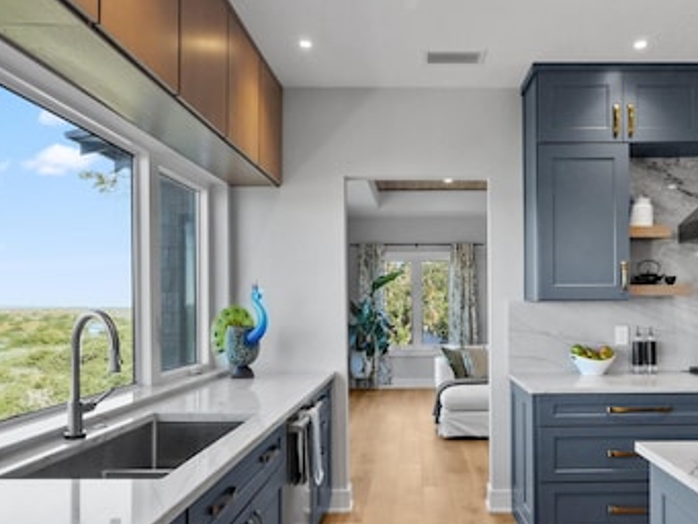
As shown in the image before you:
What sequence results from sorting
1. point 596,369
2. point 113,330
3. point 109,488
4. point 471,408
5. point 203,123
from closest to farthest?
point 109,488
point 113,330
point 203,123
point 596,369
point 471,408

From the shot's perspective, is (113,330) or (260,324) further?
(260,324)

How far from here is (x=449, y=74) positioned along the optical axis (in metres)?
3.70

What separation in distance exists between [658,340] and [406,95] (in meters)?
2.14

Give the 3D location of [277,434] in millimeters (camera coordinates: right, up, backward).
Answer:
(-262, -662, -2411)

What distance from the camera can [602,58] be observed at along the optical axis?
340 cm

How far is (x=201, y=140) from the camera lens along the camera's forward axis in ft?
9.37

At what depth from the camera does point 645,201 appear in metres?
3.51

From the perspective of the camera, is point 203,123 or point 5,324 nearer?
point 5,324

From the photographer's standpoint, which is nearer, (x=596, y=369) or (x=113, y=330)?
(x=113, y=330)

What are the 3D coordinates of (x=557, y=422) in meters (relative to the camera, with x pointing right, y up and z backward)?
(1.06, -0.81, -3.06)

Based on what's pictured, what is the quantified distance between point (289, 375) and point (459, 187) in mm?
5033

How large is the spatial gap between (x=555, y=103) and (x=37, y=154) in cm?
254

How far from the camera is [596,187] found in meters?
3.44

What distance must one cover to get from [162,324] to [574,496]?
2.27 meters

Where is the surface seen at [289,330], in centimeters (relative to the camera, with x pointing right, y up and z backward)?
(-35, -43, -397)

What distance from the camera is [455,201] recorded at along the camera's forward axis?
880 cm

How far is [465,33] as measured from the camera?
10.3 feet

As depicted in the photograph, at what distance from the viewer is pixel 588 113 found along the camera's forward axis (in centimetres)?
347

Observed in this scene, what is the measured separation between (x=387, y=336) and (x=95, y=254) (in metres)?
6.81

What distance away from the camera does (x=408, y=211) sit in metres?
9.25

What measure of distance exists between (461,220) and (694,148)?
230 inches

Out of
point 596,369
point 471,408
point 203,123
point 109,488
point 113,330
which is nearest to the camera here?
point 109,488
